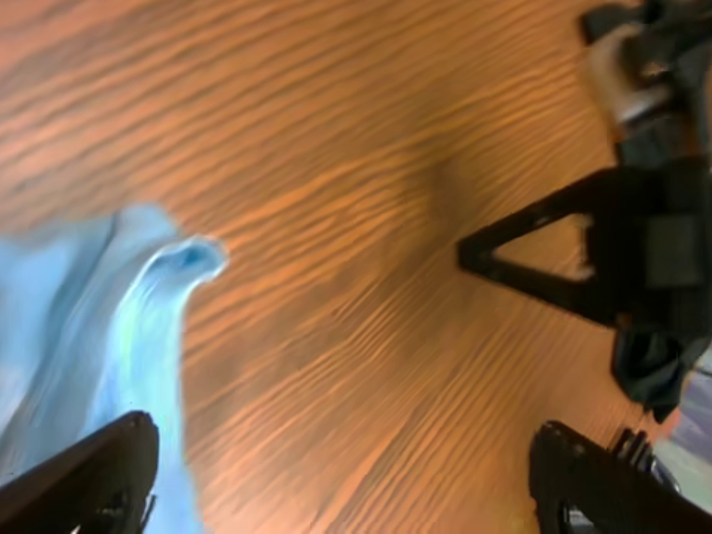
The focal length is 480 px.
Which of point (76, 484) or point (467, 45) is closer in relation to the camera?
point (76, 484)

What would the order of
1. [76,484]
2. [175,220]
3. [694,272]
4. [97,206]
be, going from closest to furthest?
[76,484]
[694,272]
[97,206]
[175,220]

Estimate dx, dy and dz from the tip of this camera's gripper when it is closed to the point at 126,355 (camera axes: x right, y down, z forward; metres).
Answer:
(-0.101, 0.006, 0.119)

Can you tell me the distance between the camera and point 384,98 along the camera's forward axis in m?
0.315

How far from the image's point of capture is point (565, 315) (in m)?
0.436

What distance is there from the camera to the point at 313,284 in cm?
27.7

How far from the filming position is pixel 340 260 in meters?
0.289

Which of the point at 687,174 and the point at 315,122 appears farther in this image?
the point at 315,122

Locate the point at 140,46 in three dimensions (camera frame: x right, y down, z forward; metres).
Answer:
(-0.102, -0.104, 0.224)

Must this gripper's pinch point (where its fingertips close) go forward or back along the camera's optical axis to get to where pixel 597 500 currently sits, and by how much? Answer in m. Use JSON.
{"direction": "back", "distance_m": 0.023}

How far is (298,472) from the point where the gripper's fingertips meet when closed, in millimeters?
192

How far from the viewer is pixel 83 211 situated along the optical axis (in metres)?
0.207

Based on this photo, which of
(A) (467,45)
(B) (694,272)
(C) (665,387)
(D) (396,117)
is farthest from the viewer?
(C) (665,387)

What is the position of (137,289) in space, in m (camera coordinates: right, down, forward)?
(-0.100, 0.011, 0.217)

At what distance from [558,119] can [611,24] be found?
14.5 centimetres

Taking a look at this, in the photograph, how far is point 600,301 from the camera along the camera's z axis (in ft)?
0.675

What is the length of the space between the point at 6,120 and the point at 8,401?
0.371ft

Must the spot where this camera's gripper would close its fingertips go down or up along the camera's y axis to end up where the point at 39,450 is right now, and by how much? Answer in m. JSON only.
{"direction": "down", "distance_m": 0.041}

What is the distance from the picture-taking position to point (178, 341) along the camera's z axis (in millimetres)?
230

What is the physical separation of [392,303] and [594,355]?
0.262 metres

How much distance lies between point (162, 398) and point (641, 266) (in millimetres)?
216

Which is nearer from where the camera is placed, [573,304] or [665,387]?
[573,304]

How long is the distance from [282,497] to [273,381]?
64mm

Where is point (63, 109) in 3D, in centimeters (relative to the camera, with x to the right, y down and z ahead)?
(-12.6, -6.8, 20.4)

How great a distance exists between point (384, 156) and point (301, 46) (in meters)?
0.083

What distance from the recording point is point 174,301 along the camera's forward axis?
0.751 ft

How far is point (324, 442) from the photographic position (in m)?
0.277
